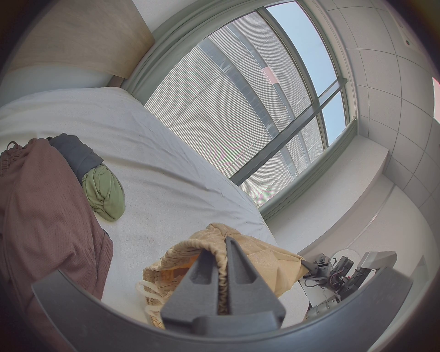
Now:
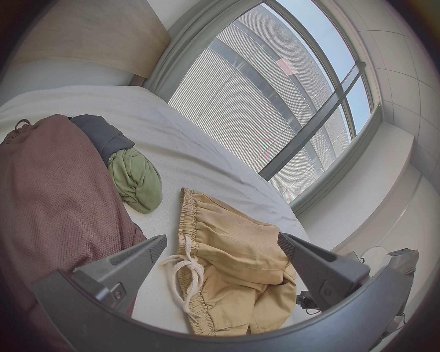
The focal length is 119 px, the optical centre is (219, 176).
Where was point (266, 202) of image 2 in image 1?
[230, 208]
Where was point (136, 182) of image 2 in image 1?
[104, 197]
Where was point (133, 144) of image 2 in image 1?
[102, 160]
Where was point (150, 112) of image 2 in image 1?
[123, 119]
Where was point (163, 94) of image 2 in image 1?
[140, 95]
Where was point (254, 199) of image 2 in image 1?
[217, 205]
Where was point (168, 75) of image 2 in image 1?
[147, 77]
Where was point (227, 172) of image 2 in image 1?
[192, 180]
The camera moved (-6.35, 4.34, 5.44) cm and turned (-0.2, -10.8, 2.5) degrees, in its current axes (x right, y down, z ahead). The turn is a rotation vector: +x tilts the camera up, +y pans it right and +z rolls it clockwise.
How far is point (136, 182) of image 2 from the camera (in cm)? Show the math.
Same point in image 1: (104, 197)
Lens distortion: too large to triangulate
Estimated depth ~ 17.7 cm
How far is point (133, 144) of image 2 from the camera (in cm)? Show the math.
Same point in image 1: (102, 160)
Lens distortion: too large to triangulate
Estimated depth ~ 22.3 cm
